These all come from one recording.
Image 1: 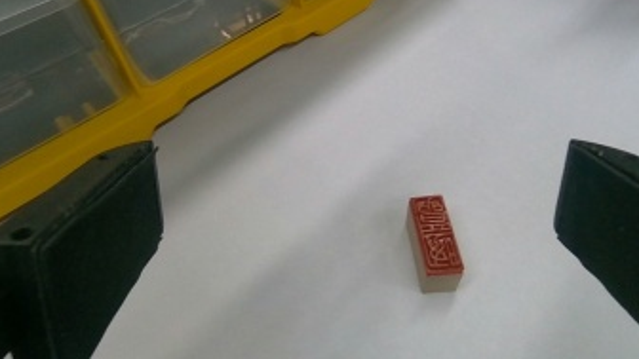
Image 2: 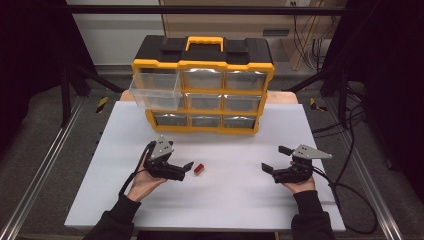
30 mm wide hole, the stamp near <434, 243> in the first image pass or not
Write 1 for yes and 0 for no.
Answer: 1
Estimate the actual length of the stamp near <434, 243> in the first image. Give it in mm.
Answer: Around 41 mm
